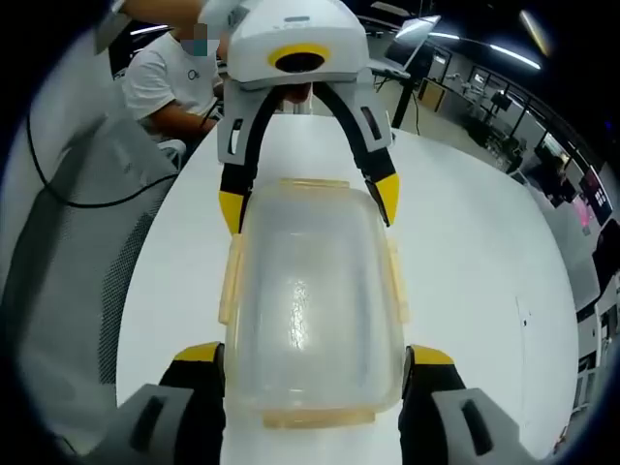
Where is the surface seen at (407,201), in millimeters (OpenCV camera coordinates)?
(149, -68, 288)

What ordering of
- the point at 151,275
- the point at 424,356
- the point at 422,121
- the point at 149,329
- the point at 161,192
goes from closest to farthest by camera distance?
the point at 424,356, the point at 149,329, the point at 151,275, the point at 161,192, the point at 422,121

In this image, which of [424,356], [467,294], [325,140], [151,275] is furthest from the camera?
[325,140]

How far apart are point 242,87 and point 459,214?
1.211ft

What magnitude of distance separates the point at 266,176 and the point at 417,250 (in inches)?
9.21

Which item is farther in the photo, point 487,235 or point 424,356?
point 487,235

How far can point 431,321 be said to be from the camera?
193mm

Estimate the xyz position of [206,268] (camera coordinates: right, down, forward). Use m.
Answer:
(-0.114, 0.025, 0.202)

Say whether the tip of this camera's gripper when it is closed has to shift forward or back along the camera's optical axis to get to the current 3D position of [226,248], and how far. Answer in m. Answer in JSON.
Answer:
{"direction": "forward", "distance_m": 0.090}

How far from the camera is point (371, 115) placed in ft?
0.40

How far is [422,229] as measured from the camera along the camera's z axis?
26.2cm

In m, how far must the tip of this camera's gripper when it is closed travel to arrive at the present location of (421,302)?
0.14

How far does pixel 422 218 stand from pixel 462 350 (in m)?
0.20

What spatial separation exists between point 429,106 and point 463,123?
2.871 feet

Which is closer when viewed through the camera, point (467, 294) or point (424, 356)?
point (424, 356)

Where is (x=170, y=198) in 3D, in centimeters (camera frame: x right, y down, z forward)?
(-21.3, -7.2, 25.1)

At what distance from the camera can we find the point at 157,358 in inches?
5.58

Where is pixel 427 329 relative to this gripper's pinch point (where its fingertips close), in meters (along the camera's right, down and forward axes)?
(0.118, 0.038, 0.060)

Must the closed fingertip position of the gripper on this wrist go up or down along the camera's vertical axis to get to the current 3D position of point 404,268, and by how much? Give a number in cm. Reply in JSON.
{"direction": "up", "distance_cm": 2.8}

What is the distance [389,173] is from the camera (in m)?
0.15

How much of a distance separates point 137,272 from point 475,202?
1.949 ft

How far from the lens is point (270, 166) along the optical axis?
30.0cm

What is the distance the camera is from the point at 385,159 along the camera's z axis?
0.462 feet

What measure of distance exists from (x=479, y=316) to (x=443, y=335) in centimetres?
7.8

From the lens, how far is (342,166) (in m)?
0.32

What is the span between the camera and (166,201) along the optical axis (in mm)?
246
